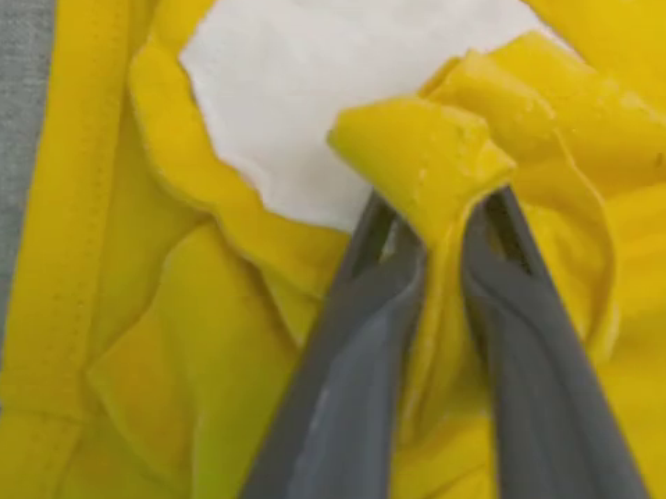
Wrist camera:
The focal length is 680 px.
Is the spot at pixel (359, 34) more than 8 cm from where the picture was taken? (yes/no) yes
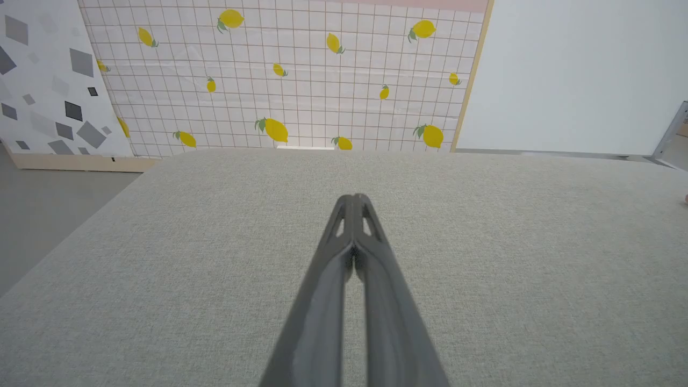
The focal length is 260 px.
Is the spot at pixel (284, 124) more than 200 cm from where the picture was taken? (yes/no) no
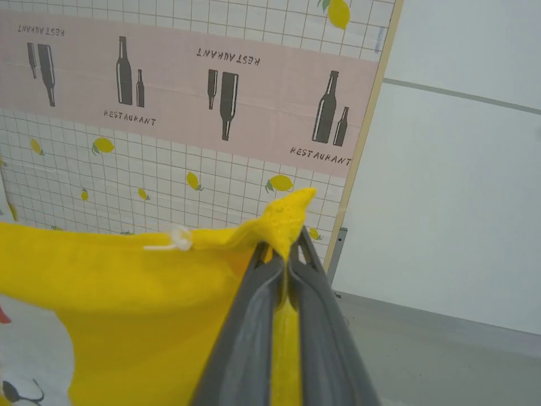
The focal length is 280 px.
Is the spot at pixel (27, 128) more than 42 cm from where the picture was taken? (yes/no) yes
